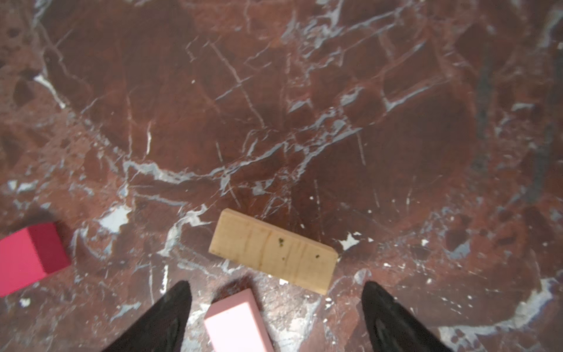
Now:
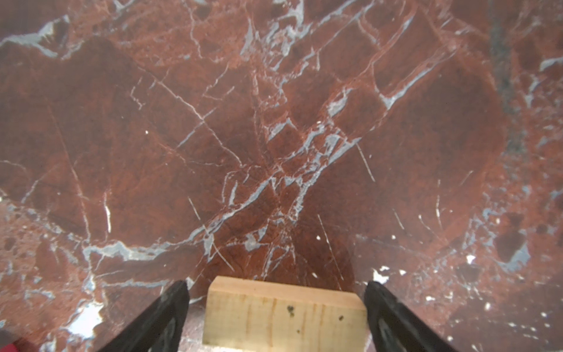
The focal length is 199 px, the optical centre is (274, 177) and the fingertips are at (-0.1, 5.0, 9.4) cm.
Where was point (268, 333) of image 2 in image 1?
[260, 255]
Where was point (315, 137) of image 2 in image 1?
[326, 118]
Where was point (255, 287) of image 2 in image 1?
[256, 221]
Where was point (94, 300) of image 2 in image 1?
[125, 204]
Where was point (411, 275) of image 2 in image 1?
[377, 244]
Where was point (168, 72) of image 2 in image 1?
[220, 37]
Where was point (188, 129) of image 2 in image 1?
[227, 88]
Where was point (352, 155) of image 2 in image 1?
[351, 140]
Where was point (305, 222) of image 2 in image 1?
[304, 183]
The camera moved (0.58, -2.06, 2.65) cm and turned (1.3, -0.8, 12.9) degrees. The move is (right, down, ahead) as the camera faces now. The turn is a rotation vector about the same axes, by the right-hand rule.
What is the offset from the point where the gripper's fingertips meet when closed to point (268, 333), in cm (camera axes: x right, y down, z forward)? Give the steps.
Match in image 1: (260, 255)
Lens distortion: small
Corrected for the turn = (260, 255) rotated by (-1.3, 0.8, -12.9) degrees = (281, 261)
Shift in y = 261 - 333 = -72 px
Pixels from centre = 261 - 177 = 84 px
Depth = (focal length · move down - pixels from centre · move ahead) / shift = (199 · (-2.06) - 84 · 2.65) / (-72) = (-409.94 - 222.6) / (-72) = -632.54 / (-72) = 8.8 cm
Right of the camera ≈ -0.3 cm
Down from the camera ≈ 6.5 cm
Offset = (right, down, depth) - fingertips = (-0.3, 6.5, 8.8) - (-0.1, 5.0, 9.4) = (-0.2, 1.5, -0.6) cm
Between the fingers? maybe
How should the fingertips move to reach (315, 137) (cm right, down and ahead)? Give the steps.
Match in image 1: (326, 118)
Lens distortion: small, but non-square pixels can throw off triangulation
Estimated depth ≈ 10.9 cm
Right of the camera = (x - centre x) · depth / focal length = (315 - 274) · 10.9 / 199 = 2.2 cm
Down from the camera = (y - centre y) · depth / focal length = (137 - 177) · 10.9 / 199 = -2.2 cm
Offset = (right, down, depth) - fingertips = (2.2, -2.2, 10.9) - (-0.1, 5.0, 9.4) = (2.3, -7.2, 1.5) cm
Between the fingers? no
